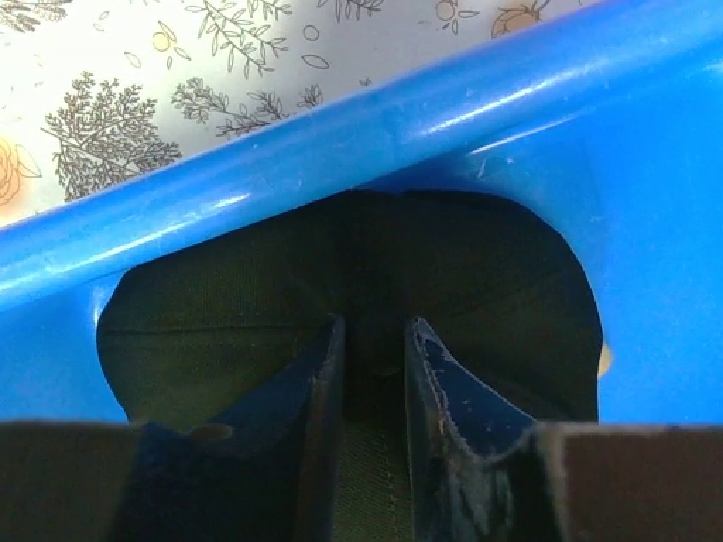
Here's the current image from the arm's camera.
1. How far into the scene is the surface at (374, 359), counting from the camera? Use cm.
approx. 15.0 cm
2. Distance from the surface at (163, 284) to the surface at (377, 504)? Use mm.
approx. 92 mm
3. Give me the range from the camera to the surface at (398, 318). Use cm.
approx. 15.7 cm
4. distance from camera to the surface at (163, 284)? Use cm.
approx. 17.5 cm
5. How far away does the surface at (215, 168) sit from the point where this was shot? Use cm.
approx. 11.8 cm
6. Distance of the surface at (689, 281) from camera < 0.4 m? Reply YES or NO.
YES
